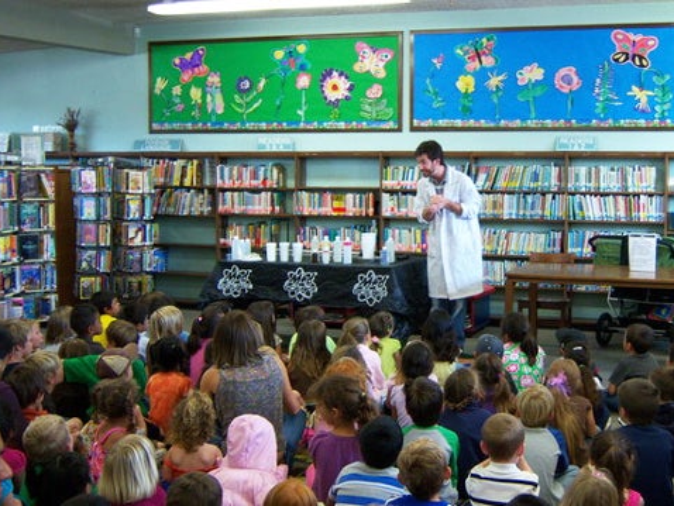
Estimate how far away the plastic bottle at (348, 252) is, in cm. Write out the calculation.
Endpoints: (347, 238), (347, 264)
Physical span ≈ 21.6 cm
Span in the image = 264 − 238 = 26 px
Focal length ≈ 860 px
Distance from the camera = focal length × physical span ÷ span in the image = 860 × 21.6 ÷ 26 = 714.5 cm
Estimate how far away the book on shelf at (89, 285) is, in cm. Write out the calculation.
Endpoints: (76, 283), (105, 283)
Physical span ≈ 29.2 cm
Span in the image = 105 − 76 = 29 px
Distance from the camera = focal length × physical span ÷ span in the image = 860 × 29.2 ÷ 29 = 865.9 cm
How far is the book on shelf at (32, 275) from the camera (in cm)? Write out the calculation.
Endpoints: (30, 264), (30, 291)
Physical span ≈ 24.0 cm
Span in the image = 291 − 264 = 27 px
Distance from the camera = focal length × physical span ÷ span in the image = 860 × 24.0 ÷ 27 = 764.4 cm
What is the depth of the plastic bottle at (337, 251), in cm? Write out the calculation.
Endpoints: (337, 235), (337, 263)
Physical span ≈ 23.2 cm
Span in the image = 263 − 235 = 28 px
Distance from the camera = focal length × physical span ÷ span in the image = 860 × 23.2 ÷ 28 = 712.6 cm
